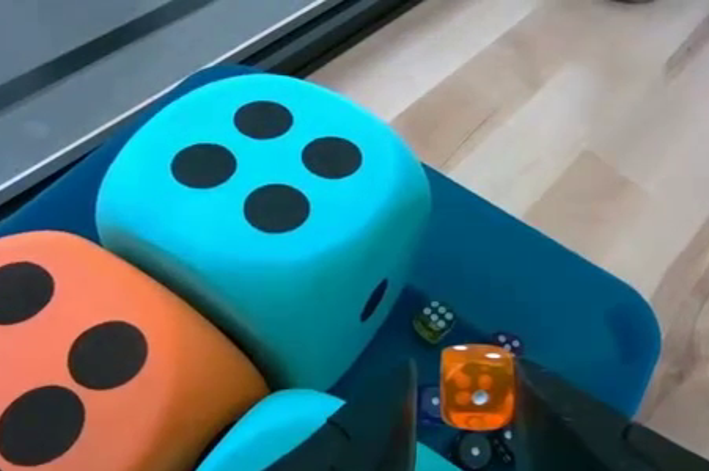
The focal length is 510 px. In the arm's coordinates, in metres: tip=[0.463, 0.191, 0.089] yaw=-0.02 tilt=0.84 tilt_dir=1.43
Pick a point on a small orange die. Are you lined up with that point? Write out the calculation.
Small orange die: pixel (477, 387)
Spot straight below the gripper: (466, 375)
Gap right in the image: about 0.002 m
Gap up in the image: about -0.003 m
Image right, in the arm's axes = (cos(yaw), sin(yaw)) = (cos(-0.02), sin(-0.02)) = (1.000, -0.020)
Image up, in the arm's axes = (-sin(yaw), cos(yaw)) = (0.020, 1.000)
Move = gap right * image right + gap up * image up = 0.002 * (1.000, -0.020) + (-0.003) * (0.020, 1.000) = (0.002, -0.003) m
Goal = tip + move = (0.463, 0.191) + (0.002, -0.003) = (0.465, 0.188) m
Length of the move = sqrt(0.002^2 + (-0.003)^2) = 0.004 m
Lined up (within 0.02 m)? 0.004 < 0.02, so yes
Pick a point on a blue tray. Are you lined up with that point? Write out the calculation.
Blue tray: pixel (588, 306)
Spot straight below the gripper: (466, 375)
Gap right in the image: about 0.056 m
Gap up in the image: about 0.043 m
Image right, in the arm's axes = (cos(yaw), sin(yaw)) = (cos(-0.02), sin(-0.02)) = (1.000, -0.020)
Image up, in the arm's axes = (-sin(yaw), cos(yaw)) = (0.020, 1.000)
Move = gap right * image right + gap up * image up = 0.056 * (1.000, -0.020) + 0.043 * (0.020, 1.000) = (0.057, 0.042) m
Goal = tip + move = (0.463, 0.191) + (0.057, 0.042) = (0.520, 0.233) m
Length of the move = sqrt(0.057^2 + 0.042^2) = 0.071 m
Lined up (within 0.02 m)? 0.071 >= 0.02, so no
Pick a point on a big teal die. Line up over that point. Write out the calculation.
Big teal die: pixel (266, 212)
Spot straight below the gripper: (466, 375)
Gap right in the image: about -0.050 m
Gap up in the image: about 0.046 m
Image right, in the arm's axes = (cos(yaw), sin(yaw)) = (cos(-0.02), sin(-0.02)) = (1.000, -0.020)
Image up, in the arm's axes = (-sin(yaw), cos(yaw)) = (0.020, 1.000)
Move = gap right * image right + gap up * image up = -0.050 * (1.000, -0.020) + 0.046 * (0.020, 1.000) = (-0.049, 0.047) m
Goal = tip + move = (0.463, 0.191) + (-0.049, 0.047) = (0.414, 0.238) m
Length of the move = sqrt((-0.049)^2 + 0.047^2) = 0.068 m
Lined up before moving (within 0.02 m)? 0.068 >= 0.02, so no
